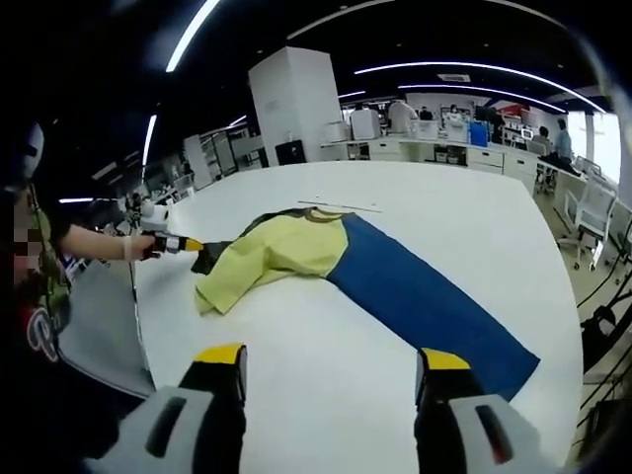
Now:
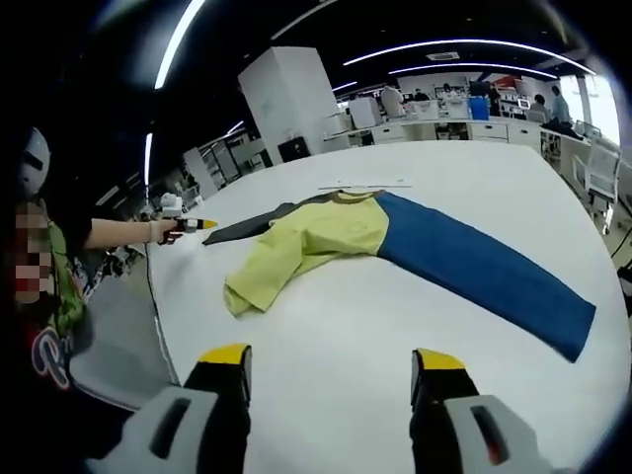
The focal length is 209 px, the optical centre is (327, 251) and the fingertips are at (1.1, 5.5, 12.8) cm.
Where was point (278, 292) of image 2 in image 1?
[238, 299]
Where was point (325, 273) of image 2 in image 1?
[280, 288]
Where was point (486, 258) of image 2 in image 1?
[428, 297]
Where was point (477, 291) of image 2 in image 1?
[408, 328]
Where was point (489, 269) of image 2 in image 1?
[428, 308]
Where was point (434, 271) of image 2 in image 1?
[373, 302]
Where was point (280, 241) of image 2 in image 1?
[249, 251]
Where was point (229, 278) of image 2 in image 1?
[198, 281]
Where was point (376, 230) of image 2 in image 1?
[332, 254]
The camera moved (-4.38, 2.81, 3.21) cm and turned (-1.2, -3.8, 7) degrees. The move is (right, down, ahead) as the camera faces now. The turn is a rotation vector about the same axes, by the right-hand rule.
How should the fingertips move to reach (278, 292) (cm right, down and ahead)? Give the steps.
Same point in image 1: (238, 299)
Lens distortion: too large to triangulate
Depth by eye ≈ 28.7 cm
Right of the camera ≈ -7.0 cm
Down from the camera ≈ 5.9 cm
Offset = (right, down, depth) - fingertips = (-7.0, 5.9, 28.7) - (1.1, 5.5, 12.8) = (-8.1, 0.4, 15.9) cm
Between the fingers? no
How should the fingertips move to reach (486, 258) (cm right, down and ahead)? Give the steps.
Same point in image 1: (428, 297)
Lens distortion: too large to triangulate
Depth by eye ≈ 20.6 cm
Right of the camera ≈ 19.8 cm
Down from the camera ≈ 0.8 cm
Offset = (right, down, depth) - fingertips = (19.8, 0.8, 20.6) - (1.1, 5.5, 12.8) = (18.7, -4.7, 7.8) cm
Between the fingers? no
